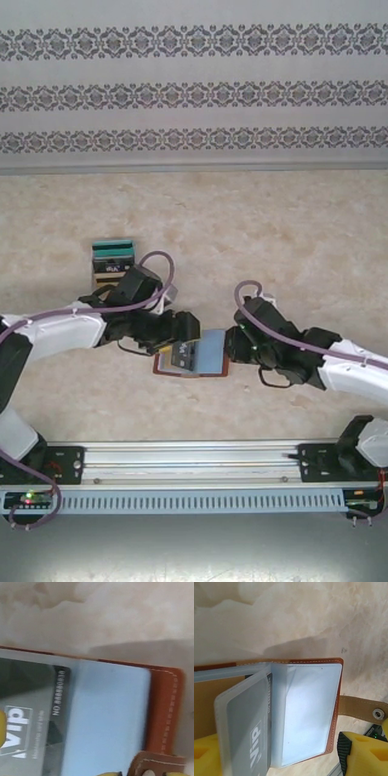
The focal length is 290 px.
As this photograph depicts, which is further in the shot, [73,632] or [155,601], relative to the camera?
[73,632]

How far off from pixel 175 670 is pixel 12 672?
0.098 metres

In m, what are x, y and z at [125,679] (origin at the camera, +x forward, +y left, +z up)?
(0.146, -0.014, 0.000)

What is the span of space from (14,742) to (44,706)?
28 millimetres

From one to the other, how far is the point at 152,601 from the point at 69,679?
68mm

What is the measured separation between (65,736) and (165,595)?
4.06 inches

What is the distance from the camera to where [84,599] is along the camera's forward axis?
19.5cm

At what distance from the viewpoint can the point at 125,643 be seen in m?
0.178

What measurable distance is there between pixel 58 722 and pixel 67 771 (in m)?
0.029

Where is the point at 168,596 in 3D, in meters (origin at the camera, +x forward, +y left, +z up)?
(0.165, -0.041, 0.048)

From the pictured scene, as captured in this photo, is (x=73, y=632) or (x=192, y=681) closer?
(x=192, y=681)

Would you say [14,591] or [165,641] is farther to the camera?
[14,591]

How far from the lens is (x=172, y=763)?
0.117 meters

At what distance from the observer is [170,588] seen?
164 mm

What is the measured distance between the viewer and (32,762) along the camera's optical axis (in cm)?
18.5

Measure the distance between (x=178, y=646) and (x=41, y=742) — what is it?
0.328ft

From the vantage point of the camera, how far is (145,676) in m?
0.138

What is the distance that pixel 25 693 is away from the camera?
18.3 centimetres

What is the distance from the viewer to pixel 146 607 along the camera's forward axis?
0.172 m

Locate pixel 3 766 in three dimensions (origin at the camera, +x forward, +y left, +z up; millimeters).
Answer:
(185, 55, -53)

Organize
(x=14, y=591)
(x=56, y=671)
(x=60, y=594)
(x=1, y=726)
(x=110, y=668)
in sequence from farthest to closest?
(x=14, y=591) → (x=60, y=594) → (x=56, y=671) → (x=110, y=668) → (x=1, y=726)

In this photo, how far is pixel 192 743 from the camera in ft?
0.500

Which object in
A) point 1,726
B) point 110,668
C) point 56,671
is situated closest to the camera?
point 1,726
